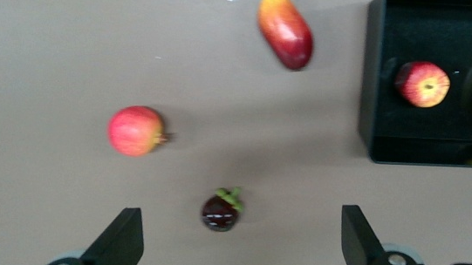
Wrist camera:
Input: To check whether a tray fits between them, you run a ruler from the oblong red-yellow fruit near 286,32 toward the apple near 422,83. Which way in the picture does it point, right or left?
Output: right
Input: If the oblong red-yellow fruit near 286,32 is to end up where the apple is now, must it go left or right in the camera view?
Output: right
